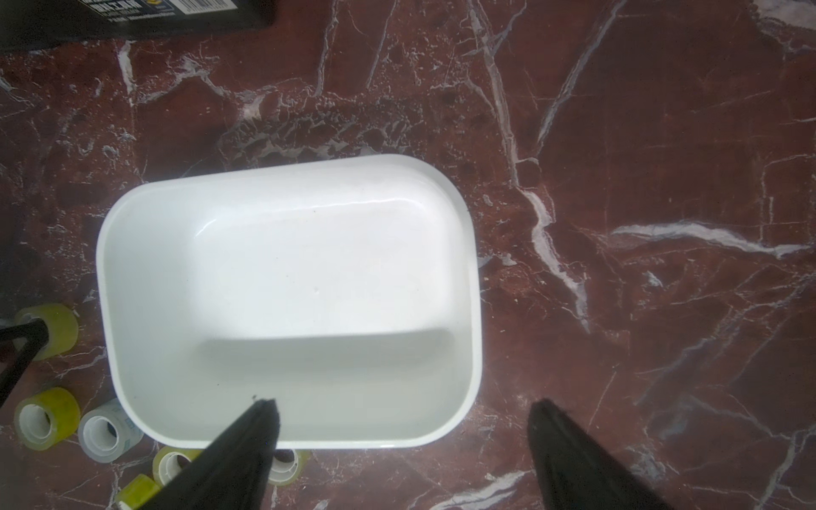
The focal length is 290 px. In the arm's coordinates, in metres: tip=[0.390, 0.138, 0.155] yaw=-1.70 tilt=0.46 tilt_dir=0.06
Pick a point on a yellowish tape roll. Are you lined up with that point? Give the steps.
Yellowish tape roll: pixel (168, 461)
Going straight down, the gripper lands at: (418, 316)
Offset right in the picture ≈ -0.221 m
Offset up in the picture ≈ -0.129 m
Picture right, in the arm's axes = (cos(yaw), sin(yaw)) = (cos(-1.70), sin(-1.70)) = (-0.129, -0.992)
Picture up, in the arm's axes = (-sin(yaw), cos(yaw)) = (0.992, -0.129)
Move = offset right × picture right + offset up × picture up = -0.221 × (-0.129, -0.992) + (-0.129) × (0.992, -0.129) = (-0.099, 0.236) m
Goal = tip + move = (0.390, 0.138) + (-0.099, 0.236) = (0.291, 0.374) m
Length of the move = √((-0.099)² + 0.236²) = 0.256 m
Lined up (within 0.02 m)? 0.256 ≥ 0.02, so no
